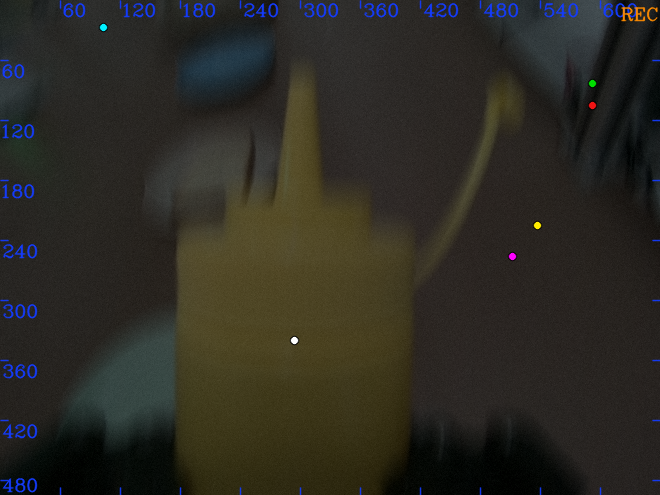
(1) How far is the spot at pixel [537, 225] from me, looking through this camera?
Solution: 41.9 cm
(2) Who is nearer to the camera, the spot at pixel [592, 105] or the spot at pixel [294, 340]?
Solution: the spot at pixel [294, 340]
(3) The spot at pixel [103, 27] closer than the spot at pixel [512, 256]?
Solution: no
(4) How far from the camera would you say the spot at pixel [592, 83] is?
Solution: 40.4 cm
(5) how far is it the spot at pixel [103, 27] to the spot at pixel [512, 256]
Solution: 122.6 cm
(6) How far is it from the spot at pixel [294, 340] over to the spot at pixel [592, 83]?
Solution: 46.7 cm
